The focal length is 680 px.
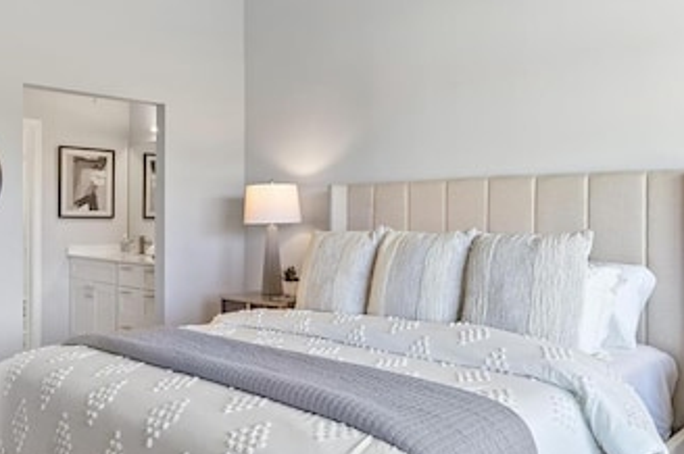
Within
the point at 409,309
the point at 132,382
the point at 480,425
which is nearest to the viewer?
the point at 480,425

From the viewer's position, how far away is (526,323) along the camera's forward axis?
2.55 m

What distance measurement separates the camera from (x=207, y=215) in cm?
470

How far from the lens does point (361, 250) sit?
10.9 feet

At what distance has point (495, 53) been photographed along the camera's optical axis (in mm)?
3485

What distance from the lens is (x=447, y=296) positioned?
2.86 metres

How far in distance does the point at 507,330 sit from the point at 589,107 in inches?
49.2

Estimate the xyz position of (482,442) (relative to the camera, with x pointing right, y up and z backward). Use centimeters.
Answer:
(34, -52, -162)

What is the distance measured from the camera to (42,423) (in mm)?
2203

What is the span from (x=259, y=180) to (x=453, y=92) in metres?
1.67

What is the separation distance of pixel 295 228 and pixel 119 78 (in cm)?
142

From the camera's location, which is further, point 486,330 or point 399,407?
point 486,330

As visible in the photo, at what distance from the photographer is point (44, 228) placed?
18.6 feet

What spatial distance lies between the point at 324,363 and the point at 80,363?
822 mm

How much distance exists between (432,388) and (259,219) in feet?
8.17

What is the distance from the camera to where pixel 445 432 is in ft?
5.24

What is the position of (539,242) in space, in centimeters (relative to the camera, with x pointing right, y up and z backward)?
(81, -6, -272)

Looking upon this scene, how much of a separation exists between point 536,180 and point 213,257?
7.95ft

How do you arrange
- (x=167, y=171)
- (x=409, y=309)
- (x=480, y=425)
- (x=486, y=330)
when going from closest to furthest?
(x=480, y=425), (x=486, y=330), (x=409, y=309), (x=167, y=171)

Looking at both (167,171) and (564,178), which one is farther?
(167,171)

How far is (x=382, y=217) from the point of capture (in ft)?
12.7

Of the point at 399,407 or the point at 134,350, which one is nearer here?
the point at 399,407

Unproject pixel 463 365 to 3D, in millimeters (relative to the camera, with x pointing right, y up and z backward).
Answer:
(424, -476, -2320)
